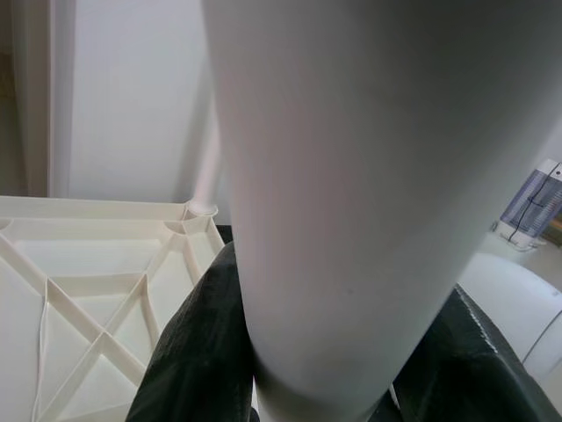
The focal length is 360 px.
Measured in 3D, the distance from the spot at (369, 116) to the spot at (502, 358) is 4.8 centimeters.
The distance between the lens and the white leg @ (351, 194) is 5.2 centimeters.
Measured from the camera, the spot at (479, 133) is 4.7 centimeters away.
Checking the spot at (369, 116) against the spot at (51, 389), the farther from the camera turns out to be the spot at (51, 389).
